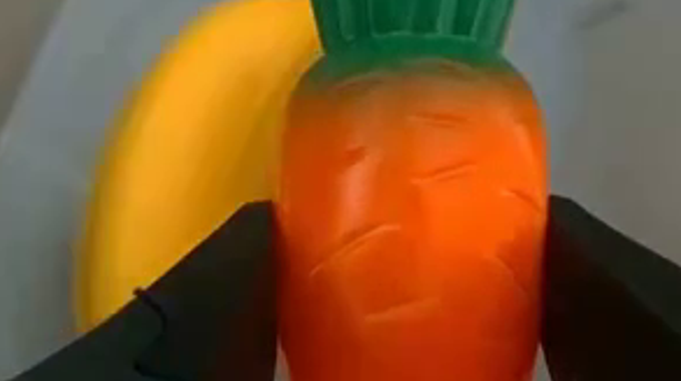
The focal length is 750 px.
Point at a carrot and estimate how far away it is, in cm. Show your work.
Position in the image: (412, 149)
Opposite edges: (277, 213), (545, 213)
Size in pixels = 545 - 277 = 268 px
Actual size ≈ 3.1 cm
Depth = focal length × actual size / size in pixels = 750 × 3.1 / 268 = 8.7 cm
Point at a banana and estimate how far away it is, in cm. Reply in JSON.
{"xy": [196, 131], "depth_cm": 13.3}
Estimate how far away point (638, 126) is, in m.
0.178
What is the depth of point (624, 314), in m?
0.074
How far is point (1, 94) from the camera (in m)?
0.151
